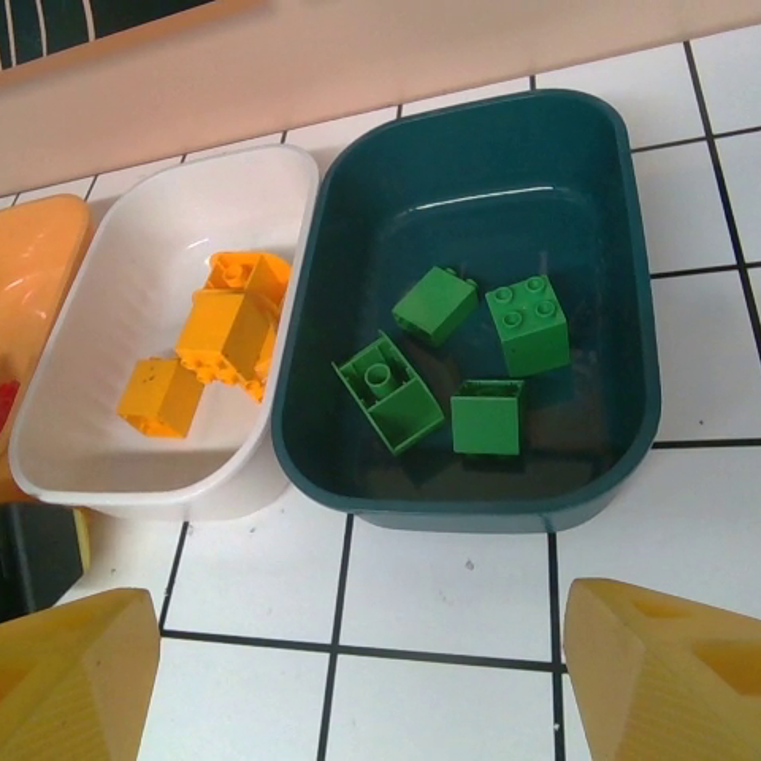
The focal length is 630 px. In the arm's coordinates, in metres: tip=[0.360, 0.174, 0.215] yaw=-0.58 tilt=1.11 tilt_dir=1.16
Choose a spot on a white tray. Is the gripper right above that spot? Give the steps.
White tray: at (75, 413)
Spot straight below the gripper: (524, 749)
Error right in the picture ≈ -0.231 m
Error up in the picture ≈ 0.185 m
Picture right, in the arm's axes = (cos(yaw), sin(yaw)) = (cos(-0.58), sin(-0.58)) = (0.836, -0.548)
Picture up, in the arm's axes = (-sin(yaw), cos(yaw)) = (0.548, 0.836)
Move = error right × picture right + error up × picture up = -0.231 × (0.836, -0.548) + 0.185 × (0.548, 0.836) = (-0.092, 0.281) m
New position = tip + move = (0.360, 0.174) + (-0.092, 0.281) = (0.268, 0.455) m
Length of the move = √((-0.092)² + 0.281²) = 0.296 m
Lined up (within 0.02 m)? 0.296 ≥ 0.02, so no
